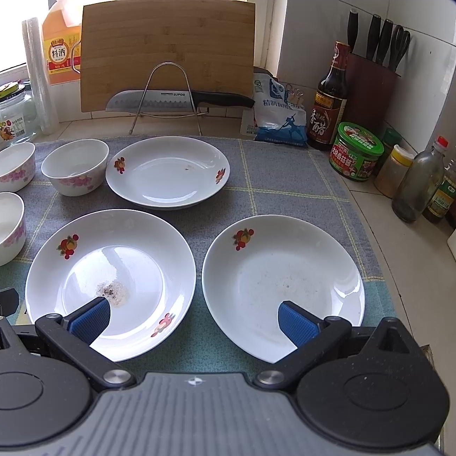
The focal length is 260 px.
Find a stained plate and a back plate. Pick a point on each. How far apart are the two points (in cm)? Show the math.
Stained plate: at (111, 277), depth ≈ 27.7 cm
Back plate: at (169, 172), depth ≈ 40.4 cm
Difference in the image plane ≈ 15.8 cm
Depth difference = 40.4 - 27.7 = 12.7 cm
Straight-line distance = √(difference in the image plane² + depth difference²) = √(15.8² + 12.7²) = 20.3 cm
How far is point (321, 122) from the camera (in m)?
0.454
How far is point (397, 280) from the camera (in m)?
0.288
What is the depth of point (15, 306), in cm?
14.9
